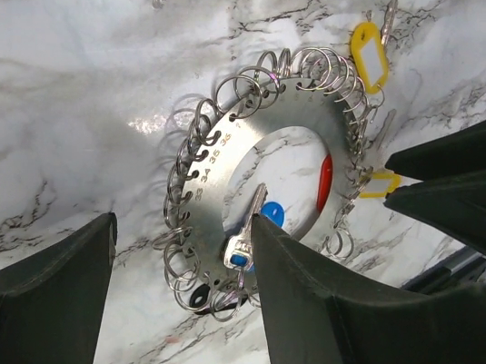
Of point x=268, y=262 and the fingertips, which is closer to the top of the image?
The fingertips.

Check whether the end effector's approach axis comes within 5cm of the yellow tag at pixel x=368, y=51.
No.

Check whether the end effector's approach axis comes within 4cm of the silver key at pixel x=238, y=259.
No.

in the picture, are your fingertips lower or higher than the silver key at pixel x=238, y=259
Higher.

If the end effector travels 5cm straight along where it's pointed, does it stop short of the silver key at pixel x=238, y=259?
No.

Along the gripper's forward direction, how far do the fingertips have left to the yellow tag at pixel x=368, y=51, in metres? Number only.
0.116

